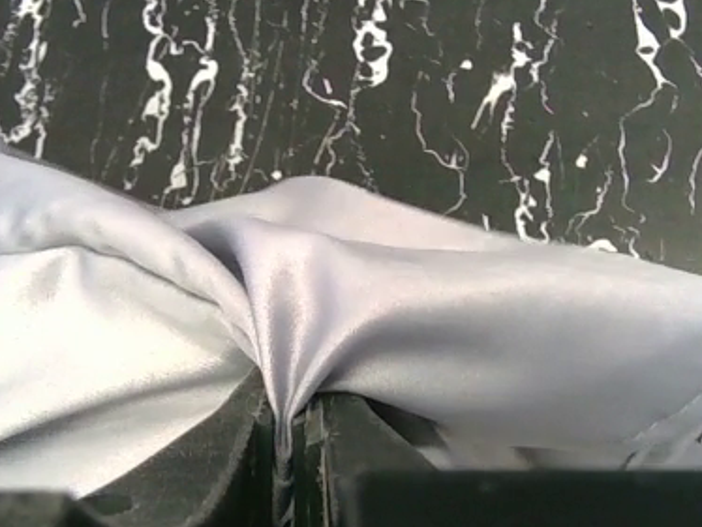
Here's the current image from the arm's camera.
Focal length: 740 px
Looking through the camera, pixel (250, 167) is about 0.49 meters away.
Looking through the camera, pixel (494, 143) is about 0.42 meters away.
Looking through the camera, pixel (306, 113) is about 0.47 meters away.
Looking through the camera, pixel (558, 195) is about 0.40 meters away.
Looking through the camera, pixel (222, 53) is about 0.51 meters away.
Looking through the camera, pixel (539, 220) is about 0.40 meters away.
